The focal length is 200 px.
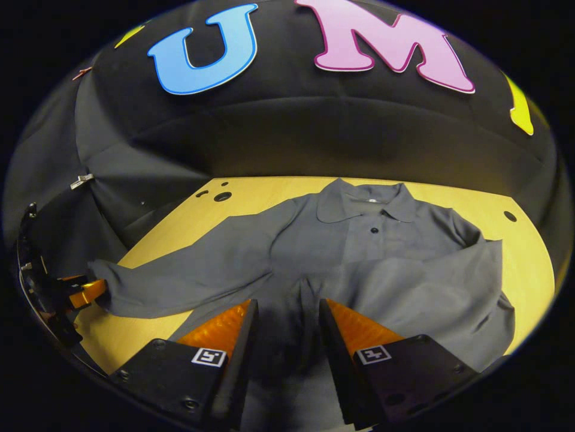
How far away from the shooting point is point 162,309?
228 millimetres

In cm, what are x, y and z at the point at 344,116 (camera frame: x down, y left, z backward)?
(-25.0, -12.6, -35.9)

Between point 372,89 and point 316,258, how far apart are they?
39.4 cm

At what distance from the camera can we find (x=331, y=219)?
376mm

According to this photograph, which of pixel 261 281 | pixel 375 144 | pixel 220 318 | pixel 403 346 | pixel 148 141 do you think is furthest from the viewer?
pixel 148 141

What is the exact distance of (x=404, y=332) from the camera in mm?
152

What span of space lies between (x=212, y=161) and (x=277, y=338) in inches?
22.19

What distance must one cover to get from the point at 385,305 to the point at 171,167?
726 millimetres

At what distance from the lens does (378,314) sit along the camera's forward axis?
0.18 meters

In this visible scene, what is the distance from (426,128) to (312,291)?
457 millimetres

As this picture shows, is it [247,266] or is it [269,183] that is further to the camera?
[269,183]

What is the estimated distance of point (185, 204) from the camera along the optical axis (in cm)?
54.4

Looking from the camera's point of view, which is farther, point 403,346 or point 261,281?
point 261,281

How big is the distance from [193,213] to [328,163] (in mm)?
399

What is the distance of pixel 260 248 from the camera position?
1.061 ft

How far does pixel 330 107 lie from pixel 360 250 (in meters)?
0.34

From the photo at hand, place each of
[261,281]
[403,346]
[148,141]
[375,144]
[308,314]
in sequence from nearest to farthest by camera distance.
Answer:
[403,346]
[308,314]
[261,281]
[375,144]
[148,141]

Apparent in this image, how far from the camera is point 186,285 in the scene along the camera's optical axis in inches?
10.45

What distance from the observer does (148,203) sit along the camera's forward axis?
0.57 m

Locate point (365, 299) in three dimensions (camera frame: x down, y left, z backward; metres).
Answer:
(0.110, -0.092, -0.193)

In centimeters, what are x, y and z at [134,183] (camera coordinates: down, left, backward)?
(-13.2, 53.4, -50.8)

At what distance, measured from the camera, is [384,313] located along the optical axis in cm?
17.7

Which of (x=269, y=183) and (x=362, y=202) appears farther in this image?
(x=269, y=183)
